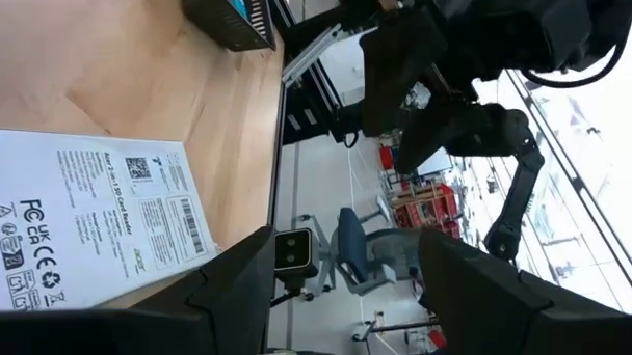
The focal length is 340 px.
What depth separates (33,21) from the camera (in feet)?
0.68

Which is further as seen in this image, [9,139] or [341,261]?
[341,261]

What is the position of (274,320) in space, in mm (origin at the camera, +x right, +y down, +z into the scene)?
(-243, 847, 1975)

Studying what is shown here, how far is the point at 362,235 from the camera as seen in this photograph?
8.720 ft

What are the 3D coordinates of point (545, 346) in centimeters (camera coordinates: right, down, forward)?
(3.8, 2.8, 5.4)

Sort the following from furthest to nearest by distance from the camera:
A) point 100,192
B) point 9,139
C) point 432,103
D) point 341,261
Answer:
point 341,261 > point 432,103 > point 100,192 > point 9,139

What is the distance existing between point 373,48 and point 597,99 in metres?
3.93

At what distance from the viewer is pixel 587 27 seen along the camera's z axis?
0.682 feet

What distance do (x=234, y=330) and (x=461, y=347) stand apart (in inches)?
2.13

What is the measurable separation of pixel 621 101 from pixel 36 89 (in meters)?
3.98

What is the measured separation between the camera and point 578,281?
3018 mm

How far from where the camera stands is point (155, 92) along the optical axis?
27.7 centimetres

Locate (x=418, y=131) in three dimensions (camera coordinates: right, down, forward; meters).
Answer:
(0.079, -0.035, 0.258)

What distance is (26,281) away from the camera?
17.1cm

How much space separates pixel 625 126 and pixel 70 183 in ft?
12.75

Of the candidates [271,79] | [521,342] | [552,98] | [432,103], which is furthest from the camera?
[552,98]

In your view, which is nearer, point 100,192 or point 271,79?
point 100,192

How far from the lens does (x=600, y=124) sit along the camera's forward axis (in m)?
3.06

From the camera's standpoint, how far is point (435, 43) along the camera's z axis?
233 millimetres

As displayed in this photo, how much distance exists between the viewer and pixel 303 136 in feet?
2.58

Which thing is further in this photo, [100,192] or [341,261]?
[341,261]

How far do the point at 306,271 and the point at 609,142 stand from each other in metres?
3.74

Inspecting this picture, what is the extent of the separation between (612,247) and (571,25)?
3594mm
